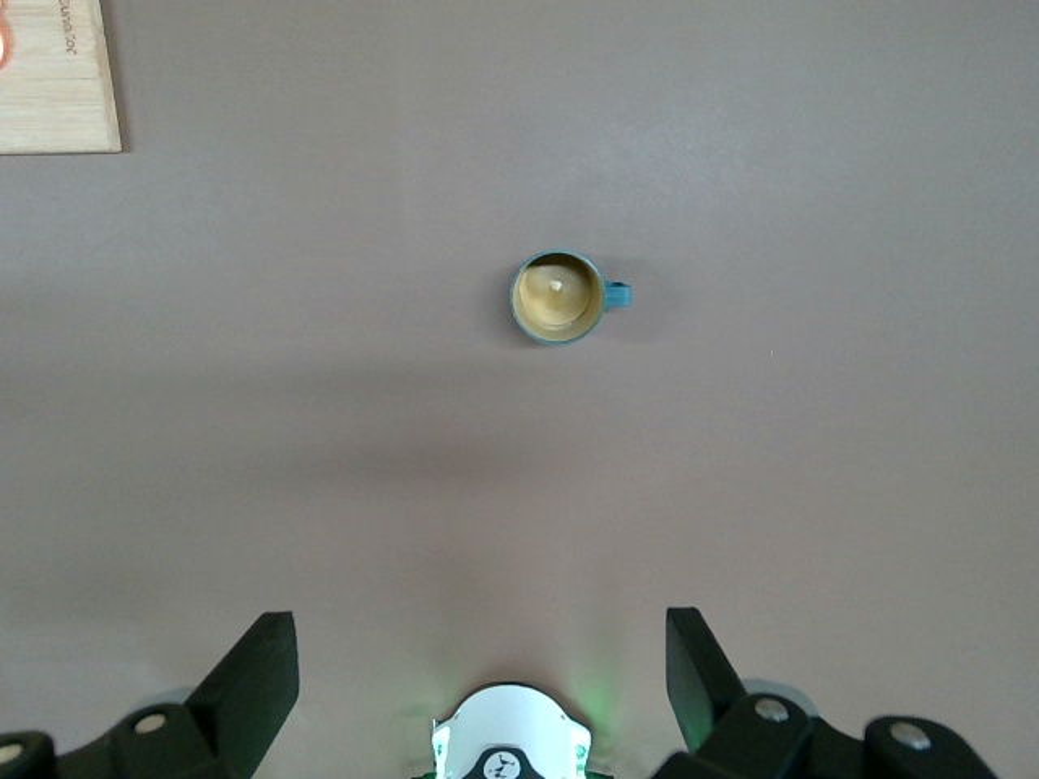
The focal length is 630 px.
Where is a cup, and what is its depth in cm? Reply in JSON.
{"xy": [560, 296], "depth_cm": 63.3}
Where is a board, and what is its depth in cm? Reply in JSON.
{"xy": [56, 73], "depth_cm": 60.2}
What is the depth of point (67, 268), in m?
0.650
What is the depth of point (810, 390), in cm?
64.5
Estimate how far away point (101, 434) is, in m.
0.690
